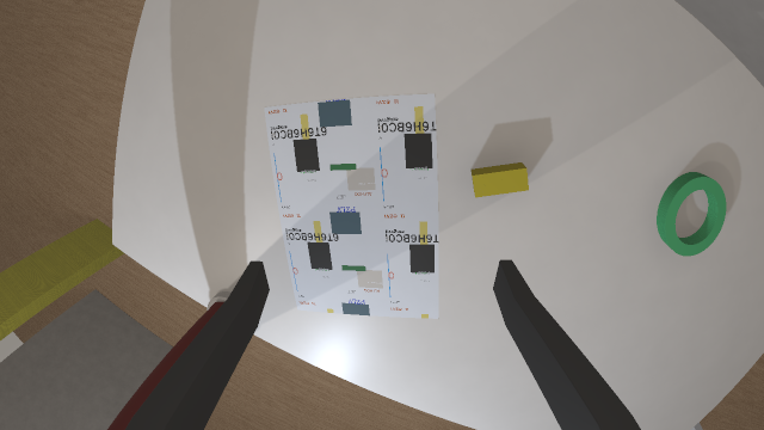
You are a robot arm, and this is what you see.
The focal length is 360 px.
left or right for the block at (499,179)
right
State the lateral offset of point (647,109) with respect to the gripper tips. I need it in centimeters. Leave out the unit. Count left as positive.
-31.6
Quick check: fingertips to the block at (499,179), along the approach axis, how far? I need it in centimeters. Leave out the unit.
26.0
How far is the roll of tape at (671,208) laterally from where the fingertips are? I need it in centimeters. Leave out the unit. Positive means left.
-35.7
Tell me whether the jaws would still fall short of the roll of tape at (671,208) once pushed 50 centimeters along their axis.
No.
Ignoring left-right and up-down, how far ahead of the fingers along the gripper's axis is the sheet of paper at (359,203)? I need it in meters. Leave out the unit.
0.310
